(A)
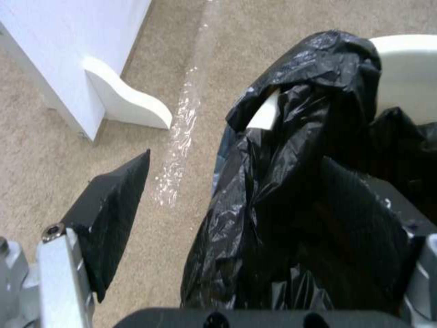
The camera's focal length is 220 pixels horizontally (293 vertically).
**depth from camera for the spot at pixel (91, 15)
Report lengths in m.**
0.384 meters

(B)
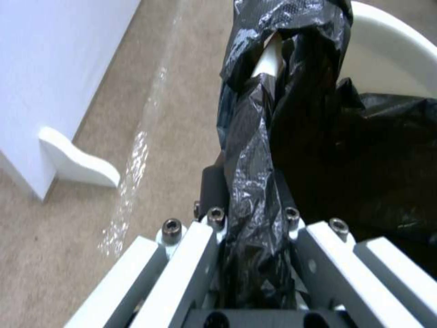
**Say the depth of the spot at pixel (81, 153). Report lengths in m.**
0.487 meters

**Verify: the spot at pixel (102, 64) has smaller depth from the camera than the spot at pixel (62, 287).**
nope

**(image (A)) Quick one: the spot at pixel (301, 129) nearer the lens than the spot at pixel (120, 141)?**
yep

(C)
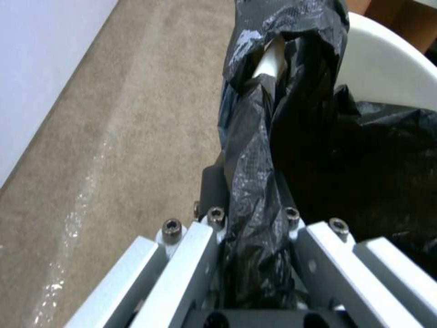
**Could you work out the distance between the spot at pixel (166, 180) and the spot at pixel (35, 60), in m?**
0.365 meters

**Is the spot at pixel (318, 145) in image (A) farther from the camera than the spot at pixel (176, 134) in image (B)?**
nope

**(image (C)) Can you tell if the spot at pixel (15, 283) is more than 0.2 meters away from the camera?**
yep

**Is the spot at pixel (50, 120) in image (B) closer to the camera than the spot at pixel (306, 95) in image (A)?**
nope

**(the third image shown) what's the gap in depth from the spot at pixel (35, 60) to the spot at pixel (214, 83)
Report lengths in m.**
0.321 meters

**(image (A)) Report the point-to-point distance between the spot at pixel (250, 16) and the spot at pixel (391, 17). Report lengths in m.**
0.345 meters

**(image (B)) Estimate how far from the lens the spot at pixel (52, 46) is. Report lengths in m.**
0.451 meters

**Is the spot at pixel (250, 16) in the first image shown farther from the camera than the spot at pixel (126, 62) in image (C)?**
nope

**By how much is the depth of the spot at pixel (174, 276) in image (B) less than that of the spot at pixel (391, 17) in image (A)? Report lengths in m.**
0.471 meters

